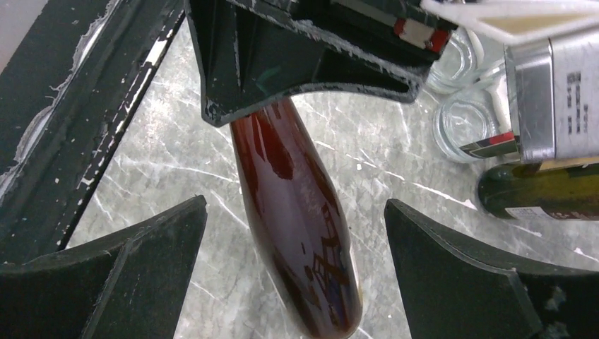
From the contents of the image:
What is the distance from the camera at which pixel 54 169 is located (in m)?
0.295

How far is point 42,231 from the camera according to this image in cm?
28.5

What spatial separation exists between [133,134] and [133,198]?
0.067m

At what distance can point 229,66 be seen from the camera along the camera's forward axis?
147mm

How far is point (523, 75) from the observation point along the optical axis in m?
0.094

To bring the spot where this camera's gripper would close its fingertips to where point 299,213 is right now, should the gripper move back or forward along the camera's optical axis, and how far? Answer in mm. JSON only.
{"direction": "forward", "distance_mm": 38}

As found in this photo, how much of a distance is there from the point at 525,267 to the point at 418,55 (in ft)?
0.237

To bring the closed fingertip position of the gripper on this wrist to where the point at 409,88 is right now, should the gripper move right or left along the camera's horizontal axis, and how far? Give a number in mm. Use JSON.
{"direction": "right", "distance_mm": 41}

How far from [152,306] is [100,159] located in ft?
0.870

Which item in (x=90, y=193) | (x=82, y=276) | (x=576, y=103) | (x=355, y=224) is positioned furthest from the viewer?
(x=355, y=224)

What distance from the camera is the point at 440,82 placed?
1.346 feet

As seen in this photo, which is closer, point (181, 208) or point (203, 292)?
point (181, 208)

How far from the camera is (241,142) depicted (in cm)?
18.0

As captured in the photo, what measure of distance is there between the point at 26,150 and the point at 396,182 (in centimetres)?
39.4

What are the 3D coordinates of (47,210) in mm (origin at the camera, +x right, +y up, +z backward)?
(-245, -41, -289)

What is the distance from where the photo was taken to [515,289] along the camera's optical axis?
0.056 m

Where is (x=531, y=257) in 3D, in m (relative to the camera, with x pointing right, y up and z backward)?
(0.312, -0.123, -0.418)

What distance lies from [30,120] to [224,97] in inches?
10.29

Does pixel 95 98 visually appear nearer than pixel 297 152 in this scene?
No

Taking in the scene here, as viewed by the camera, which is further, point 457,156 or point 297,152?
point 457,156

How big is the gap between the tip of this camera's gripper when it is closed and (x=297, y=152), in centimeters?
4.4

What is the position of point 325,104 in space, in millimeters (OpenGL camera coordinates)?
(25, 79, -377)

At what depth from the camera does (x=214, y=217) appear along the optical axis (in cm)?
32.5

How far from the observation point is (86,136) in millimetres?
307

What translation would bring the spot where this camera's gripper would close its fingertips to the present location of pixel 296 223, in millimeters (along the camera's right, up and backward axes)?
(0, -15, -40)

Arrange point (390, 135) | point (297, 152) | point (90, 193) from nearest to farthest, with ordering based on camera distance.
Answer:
1. point (297, 152)
2. point (90, 193)
3. point (390, 135)

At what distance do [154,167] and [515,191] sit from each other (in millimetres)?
408
